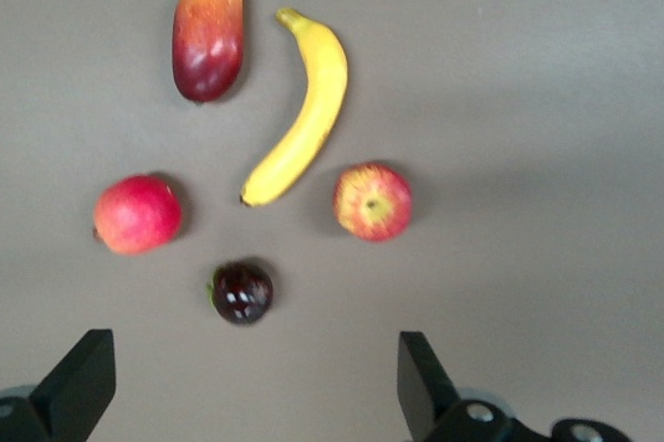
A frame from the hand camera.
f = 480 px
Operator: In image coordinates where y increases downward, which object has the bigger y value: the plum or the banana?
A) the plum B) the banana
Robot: A
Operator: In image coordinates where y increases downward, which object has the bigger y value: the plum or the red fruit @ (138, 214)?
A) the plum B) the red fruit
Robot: A
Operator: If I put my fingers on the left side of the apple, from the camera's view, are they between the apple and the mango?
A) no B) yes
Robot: B
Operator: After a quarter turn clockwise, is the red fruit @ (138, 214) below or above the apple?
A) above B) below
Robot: A
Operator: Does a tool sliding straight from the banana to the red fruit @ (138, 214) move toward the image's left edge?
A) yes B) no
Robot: A
